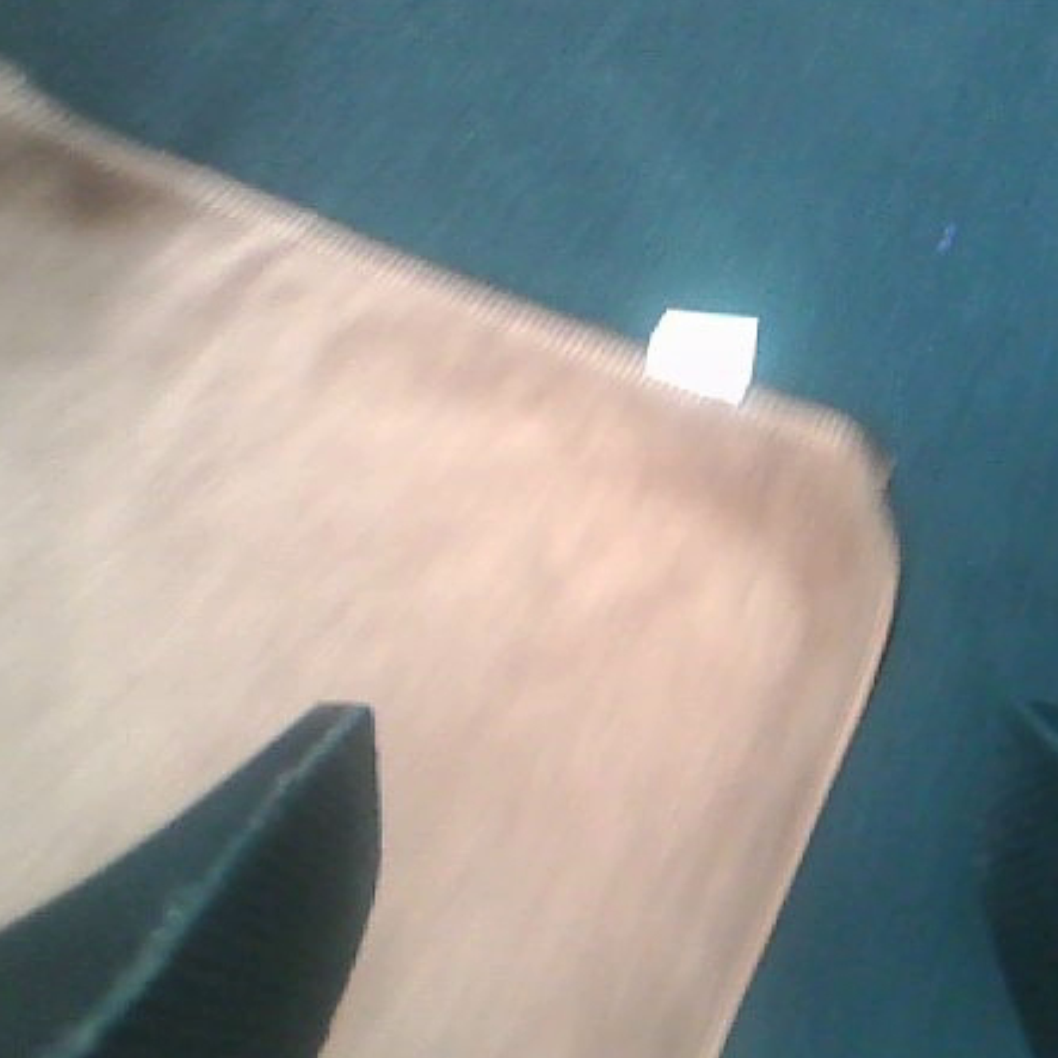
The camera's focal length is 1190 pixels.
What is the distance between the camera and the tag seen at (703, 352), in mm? 322 millimetres
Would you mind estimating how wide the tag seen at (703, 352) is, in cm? 2.9 centimetres
